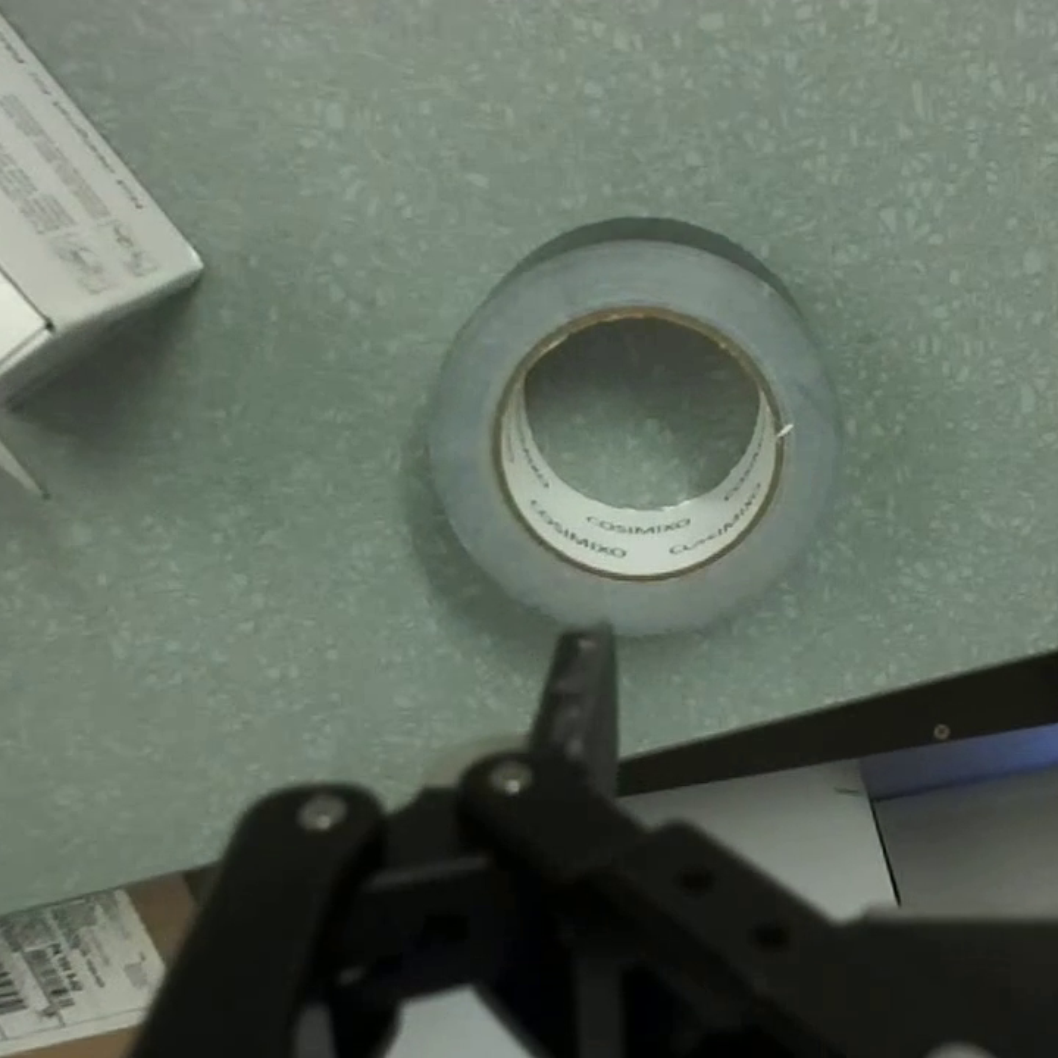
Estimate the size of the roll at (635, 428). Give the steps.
Actual size: about 11.3 cm
Opposite edges: (455, 534), (806, 328)
Size in the image = sqrt((806 - 455)^2 + (534 - 328)^2) = 407 px
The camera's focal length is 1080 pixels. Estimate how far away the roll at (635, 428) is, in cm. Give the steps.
Depth = focal length * actual size / size in the image = 1080 * 11.3 / 407 = 30.0 cm
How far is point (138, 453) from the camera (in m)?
0.35
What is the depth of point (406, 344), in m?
0.34
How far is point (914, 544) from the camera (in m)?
0.37
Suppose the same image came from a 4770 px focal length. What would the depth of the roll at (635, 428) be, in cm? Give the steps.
Depth = focal length * actual size / size in the image = 4770 * 11.3 / 407 = 132.4 cm
